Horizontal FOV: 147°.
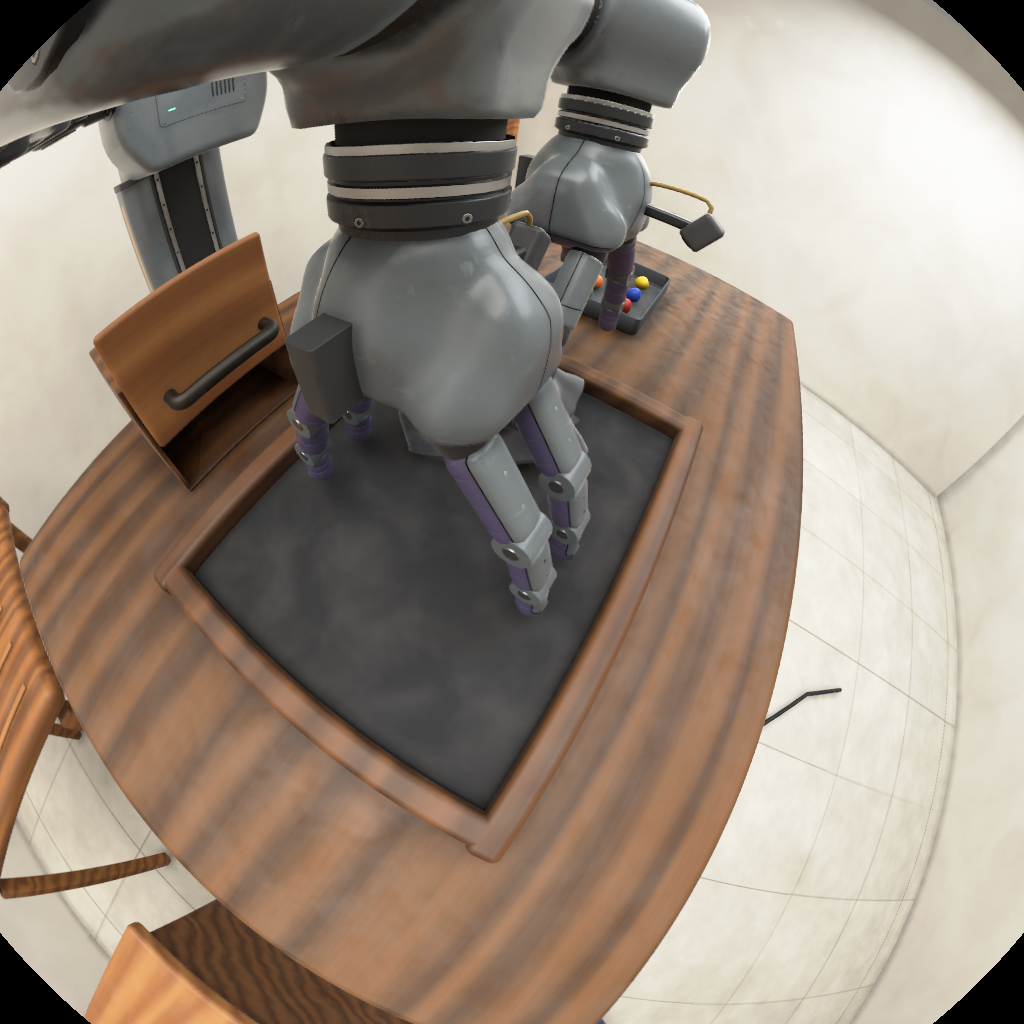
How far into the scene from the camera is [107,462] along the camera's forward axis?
273 millimetres

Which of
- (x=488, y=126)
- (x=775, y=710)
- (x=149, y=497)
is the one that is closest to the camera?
(x=488, y=126)

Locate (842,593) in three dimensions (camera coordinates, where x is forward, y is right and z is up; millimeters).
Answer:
(1216, 1349, -333)

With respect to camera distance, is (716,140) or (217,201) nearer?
(217,201)

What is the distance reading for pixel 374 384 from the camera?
0.120 metres

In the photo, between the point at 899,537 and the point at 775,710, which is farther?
the point at 899,537

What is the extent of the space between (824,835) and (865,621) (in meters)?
0.876

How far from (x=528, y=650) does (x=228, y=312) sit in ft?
1.057

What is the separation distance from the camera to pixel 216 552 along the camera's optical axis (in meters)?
0.241

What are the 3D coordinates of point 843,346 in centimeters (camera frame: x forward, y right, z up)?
(160.5, 191.4, 95.6)

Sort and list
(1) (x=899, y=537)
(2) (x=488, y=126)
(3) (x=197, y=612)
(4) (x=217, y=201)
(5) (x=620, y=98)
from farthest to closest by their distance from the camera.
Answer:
(1) (x=899, y=537) > (4) (x=217, y=201) > (3) (x=197, y=612) > (5) (x=620, y=98) > (2) (x=488, y=126)

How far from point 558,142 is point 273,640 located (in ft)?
1.182

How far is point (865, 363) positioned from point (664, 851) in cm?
264.7

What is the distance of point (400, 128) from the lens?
63 millimetres

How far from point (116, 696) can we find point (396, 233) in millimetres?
360

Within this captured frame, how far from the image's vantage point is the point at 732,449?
14.68 inches

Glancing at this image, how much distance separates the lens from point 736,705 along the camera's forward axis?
238 mm

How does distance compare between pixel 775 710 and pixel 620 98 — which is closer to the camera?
pixel 620 98

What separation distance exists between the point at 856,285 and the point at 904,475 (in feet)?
4.290

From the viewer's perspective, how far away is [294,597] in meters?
0.235

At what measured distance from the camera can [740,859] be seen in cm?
71.2

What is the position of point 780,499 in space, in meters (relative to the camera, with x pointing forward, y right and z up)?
(0.347, 0.276, 0.013)

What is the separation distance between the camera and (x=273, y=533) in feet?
0.840
